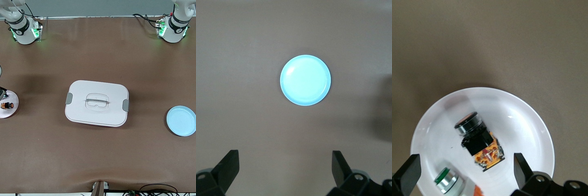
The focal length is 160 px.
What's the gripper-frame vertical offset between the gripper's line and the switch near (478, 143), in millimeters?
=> 4 up
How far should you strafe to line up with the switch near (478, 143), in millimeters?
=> 13 to the right
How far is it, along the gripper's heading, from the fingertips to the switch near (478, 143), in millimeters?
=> 25
